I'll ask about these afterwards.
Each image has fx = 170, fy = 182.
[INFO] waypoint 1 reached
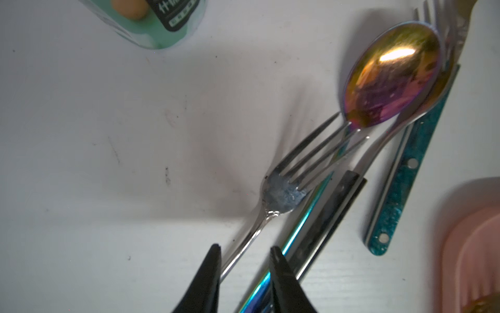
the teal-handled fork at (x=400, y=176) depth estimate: 108mm
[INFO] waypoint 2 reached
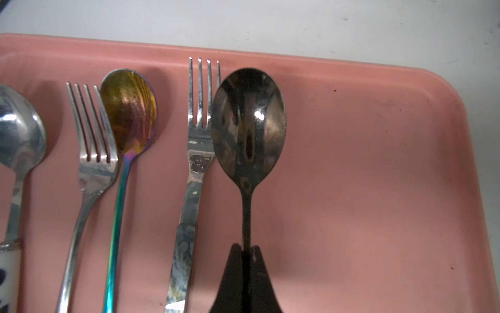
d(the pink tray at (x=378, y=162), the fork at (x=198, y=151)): 135mm
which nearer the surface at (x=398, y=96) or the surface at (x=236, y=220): The surface at (x=236, y=220)
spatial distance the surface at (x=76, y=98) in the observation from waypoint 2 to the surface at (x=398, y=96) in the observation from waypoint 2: 252mm
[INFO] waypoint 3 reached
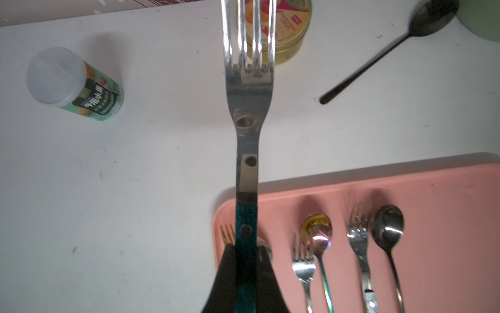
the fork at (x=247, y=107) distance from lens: 106mm
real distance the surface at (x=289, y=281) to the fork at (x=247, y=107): 219mm
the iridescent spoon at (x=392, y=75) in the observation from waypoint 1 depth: 94mm
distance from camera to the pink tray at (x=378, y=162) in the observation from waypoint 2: 133mm
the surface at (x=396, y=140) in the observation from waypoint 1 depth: 114mm
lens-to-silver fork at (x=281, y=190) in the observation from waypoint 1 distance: 116mm
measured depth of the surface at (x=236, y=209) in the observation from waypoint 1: 118mm
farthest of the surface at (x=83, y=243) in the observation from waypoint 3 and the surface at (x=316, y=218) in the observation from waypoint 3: The surface at (x=83, y=243) in the observation from waypoint 3
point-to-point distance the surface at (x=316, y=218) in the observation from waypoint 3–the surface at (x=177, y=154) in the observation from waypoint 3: 201mm
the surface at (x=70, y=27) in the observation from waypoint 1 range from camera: 113mm
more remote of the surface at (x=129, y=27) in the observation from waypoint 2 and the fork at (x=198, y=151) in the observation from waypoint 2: The surface at (x=129, y=27) in the observation from waypoint 2
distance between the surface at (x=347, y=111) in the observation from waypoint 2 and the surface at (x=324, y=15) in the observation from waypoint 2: 87mm
